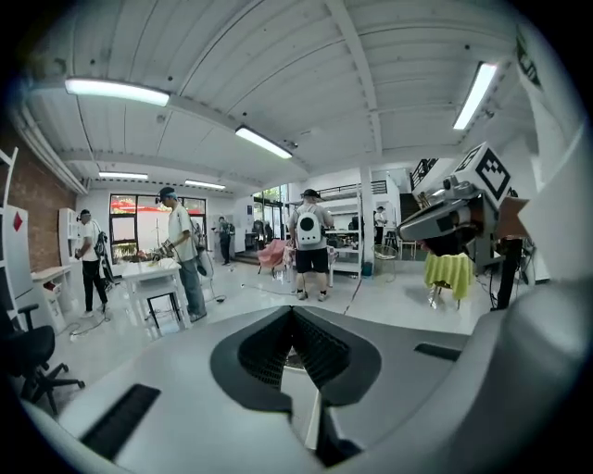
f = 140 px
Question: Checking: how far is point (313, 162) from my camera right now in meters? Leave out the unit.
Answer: 3.47

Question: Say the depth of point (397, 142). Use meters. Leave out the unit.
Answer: 2.25

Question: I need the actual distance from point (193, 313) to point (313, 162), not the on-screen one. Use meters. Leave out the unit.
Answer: 4.08

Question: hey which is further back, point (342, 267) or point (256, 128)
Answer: point (342, 267)

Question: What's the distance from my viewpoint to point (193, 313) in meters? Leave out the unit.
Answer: 1.51

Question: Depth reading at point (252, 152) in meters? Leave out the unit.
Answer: 2.79

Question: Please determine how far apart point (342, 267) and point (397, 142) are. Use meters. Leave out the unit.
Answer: 3.05

